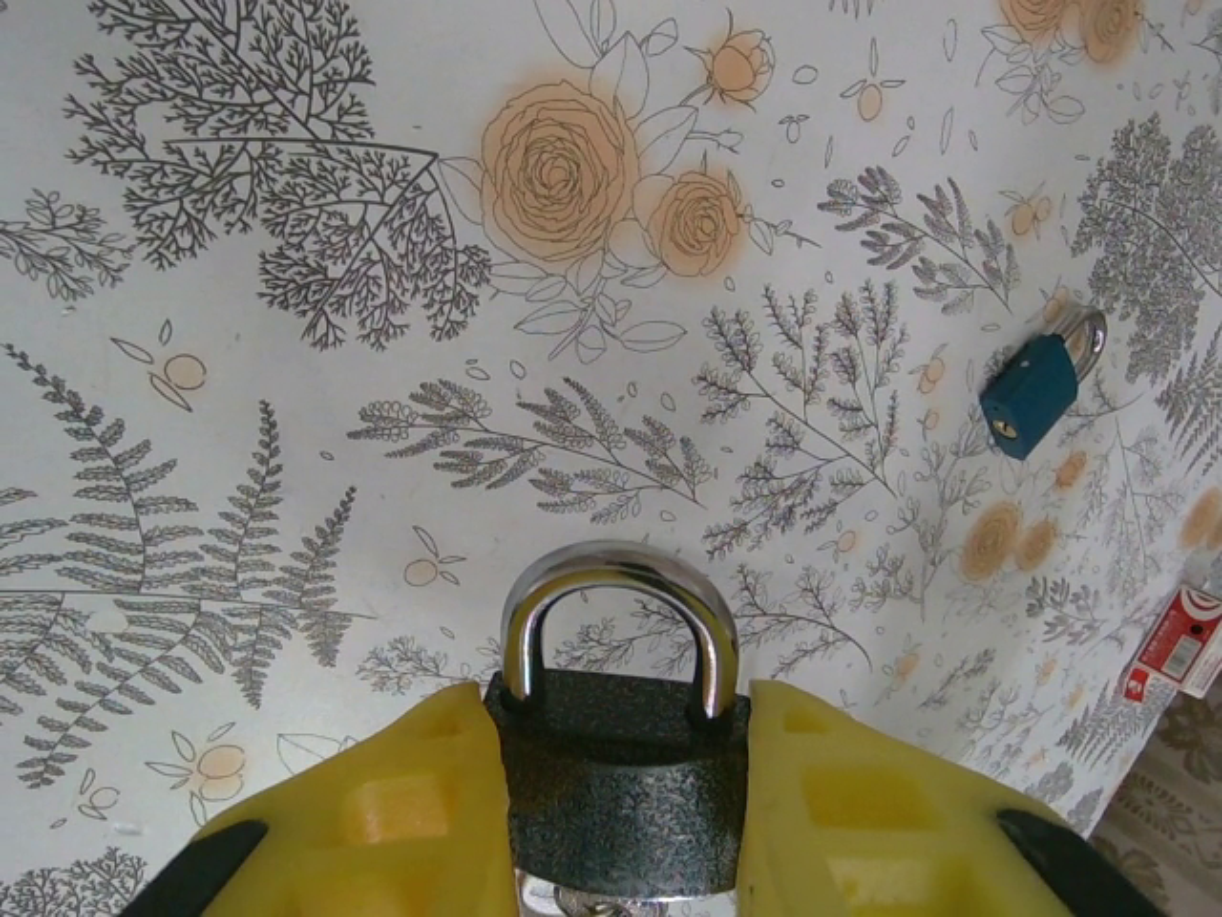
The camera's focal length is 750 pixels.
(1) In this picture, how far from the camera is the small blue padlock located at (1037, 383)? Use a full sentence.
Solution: The distance between the lens and the small blue padlock located at (1037, 383) is 11 inches.
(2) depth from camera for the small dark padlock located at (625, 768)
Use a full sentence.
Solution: Measured from the camera, the small dark padlock located at (625, 768) is 3 inches away.
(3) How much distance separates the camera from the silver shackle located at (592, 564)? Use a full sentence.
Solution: Measured from the camera, the silver shackle located at (592, 564) is 3 inches away.
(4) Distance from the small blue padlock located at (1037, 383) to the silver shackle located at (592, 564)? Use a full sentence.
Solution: distance from the silver shackle located at (592, 564) to the small blue padlock located at (1037, 383) is roughly 10 inches
